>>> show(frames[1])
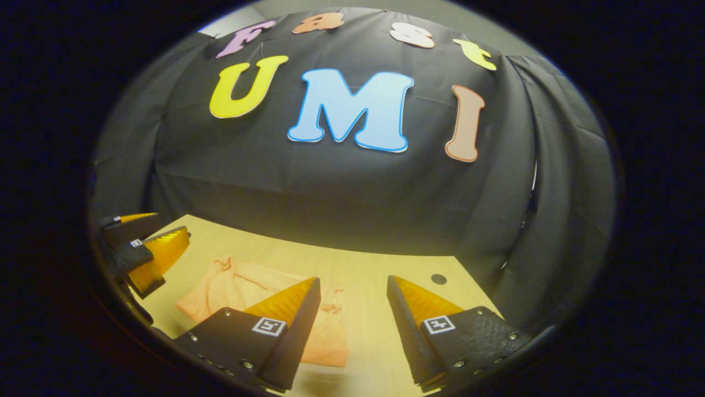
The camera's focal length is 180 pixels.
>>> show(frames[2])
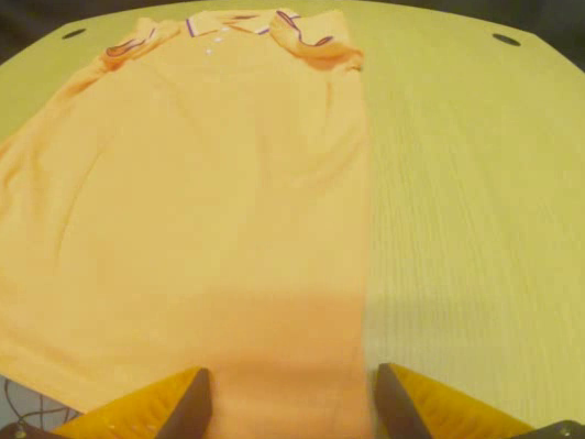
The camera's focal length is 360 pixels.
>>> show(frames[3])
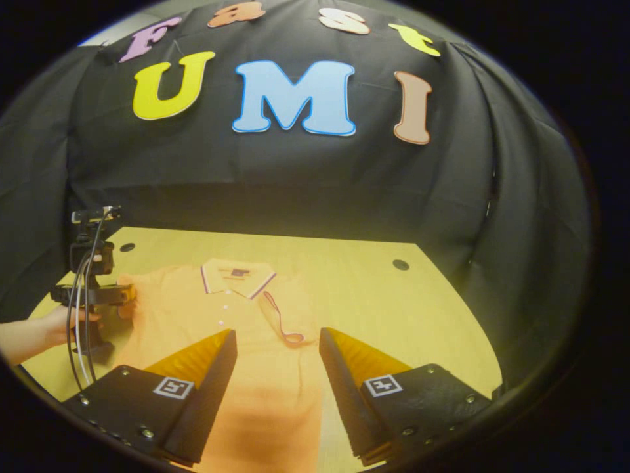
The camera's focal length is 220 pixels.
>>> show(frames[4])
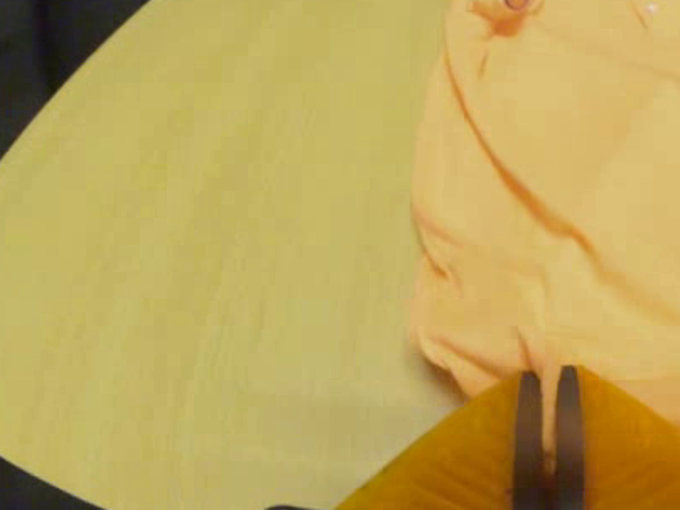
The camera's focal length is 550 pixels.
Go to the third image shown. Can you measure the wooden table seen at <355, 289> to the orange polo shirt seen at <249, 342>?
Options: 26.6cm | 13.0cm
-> 26.6cm
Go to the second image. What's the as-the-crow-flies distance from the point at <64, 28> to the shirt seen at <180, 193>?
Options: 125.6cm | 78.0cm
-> 78.0cm
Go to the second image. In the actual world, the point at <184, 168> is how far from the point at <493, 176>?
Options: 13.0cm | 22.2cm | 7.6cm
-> 22.2cm
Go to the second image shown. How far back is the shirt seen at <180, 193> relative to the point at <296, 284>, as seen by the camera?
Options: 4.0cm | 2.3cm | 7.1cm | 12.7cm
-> 4.0cm
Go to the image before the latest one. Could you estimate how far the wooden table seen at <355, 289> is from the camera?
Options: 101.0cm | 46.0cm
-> 46.0cm
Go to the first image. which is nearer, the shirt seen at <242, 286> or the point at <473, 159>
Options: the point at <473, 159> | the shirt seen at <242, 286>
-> the shirt seen at <242, 286>
